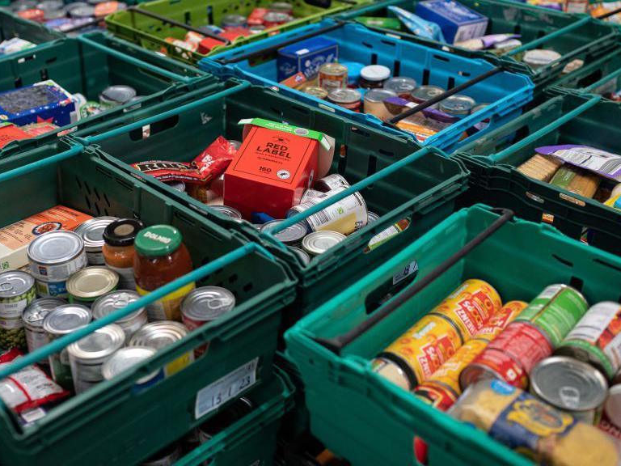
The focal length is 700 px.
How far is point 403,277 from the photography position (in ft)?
6.95

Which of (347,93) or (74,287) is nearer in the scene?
(74,287)

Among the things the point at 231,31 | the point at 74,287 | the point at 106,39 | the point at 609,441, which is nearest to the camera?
the point at 609,441

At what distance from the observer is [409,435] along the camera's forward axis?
149cm

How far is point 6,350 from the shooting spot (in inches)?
80.6

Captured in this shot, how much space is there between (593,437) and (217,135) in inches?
81.9

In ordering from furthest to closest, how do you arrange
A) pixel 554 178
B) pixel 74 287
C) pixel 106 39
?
pixel 106 39
pixel 554 178
pixel 74 287

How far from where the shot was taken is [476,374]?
1.64 metres

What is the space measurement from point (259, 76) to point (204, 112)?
48 centimetres

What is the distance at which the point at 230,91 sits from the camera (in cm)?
285

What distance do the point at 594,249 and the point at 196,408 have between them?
3.76 feet

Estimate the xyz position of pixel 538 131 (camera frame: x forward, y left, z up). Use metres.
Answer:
(2.80, -0.89, 0.40)

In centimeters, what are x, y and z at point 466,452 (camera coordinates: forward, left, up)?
(138, -30, -42)

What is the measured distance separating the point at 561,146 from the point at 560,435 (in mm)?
1618

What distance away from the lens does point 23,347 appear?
204cm

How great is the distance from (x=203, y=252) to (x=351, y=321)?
0.56 m

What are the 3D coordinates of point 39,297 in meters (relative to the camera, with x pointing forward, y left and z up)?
(2.05, 0.80, -0.19)

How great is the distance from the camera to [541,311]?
181cm

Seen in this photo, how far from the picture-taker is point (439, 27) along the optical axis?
406cm

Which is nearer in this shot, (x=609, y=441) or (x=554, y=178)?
(x=609, y=441)

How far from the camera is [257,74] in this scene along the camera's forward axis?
11.5 ft

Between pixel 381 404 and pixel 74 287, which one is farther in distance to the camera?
pixel 74 287

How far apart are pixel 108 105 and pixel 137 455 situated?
2.01 metres
